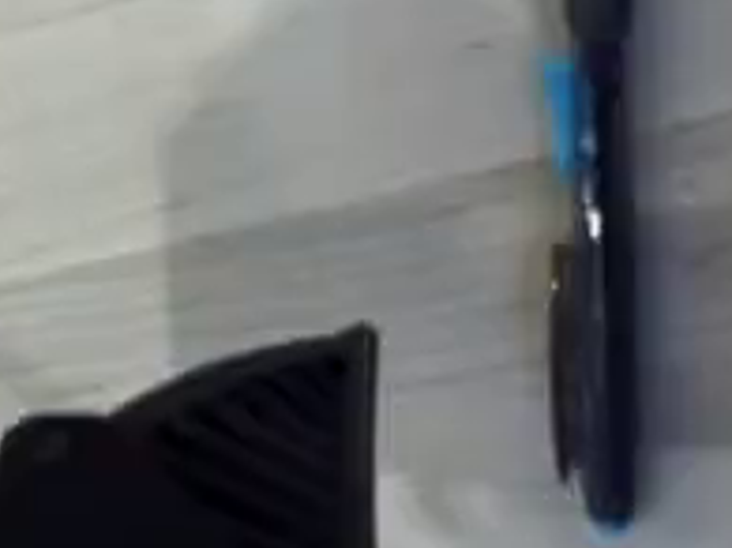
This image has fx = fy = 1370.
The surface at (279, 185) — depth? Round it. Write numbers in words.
Ten inches.
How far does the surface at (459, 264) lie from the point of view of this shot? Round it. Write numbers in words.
Ten inches.
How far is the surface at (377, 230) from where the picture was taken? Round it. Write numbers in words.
Ten inches.
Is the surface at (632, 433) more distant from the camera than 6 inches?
Yes.
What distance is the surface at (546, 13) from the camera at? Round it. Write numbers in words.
Nine inches.
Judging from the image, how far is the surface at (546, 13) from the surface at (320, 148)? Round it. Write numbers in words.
Two inches.
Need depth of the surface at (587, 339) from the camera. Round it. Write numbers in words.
Ten inches.
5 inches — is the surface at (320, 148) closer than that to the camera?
No.
